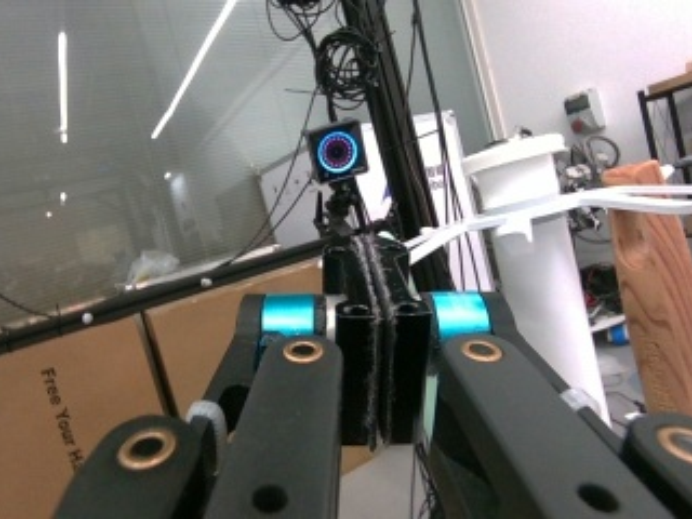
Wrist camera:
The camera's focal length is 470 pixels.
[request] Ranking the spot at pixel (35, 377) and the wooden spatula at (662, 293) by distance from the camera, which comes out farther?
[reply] spot at pixel (35, 377)
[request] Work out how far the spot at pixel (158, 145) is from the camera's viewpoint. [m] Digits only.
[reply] 2.586
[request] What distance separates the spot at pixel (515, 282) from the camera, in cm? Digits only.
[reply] 12.5
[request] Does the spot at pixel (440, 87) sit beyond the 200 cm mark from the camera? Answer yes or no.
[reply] yes
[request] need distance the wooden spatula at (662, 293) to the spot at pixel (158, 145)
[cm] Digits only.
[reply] 278.2
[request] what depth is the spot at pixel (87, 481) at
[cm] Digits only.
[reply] 4.7
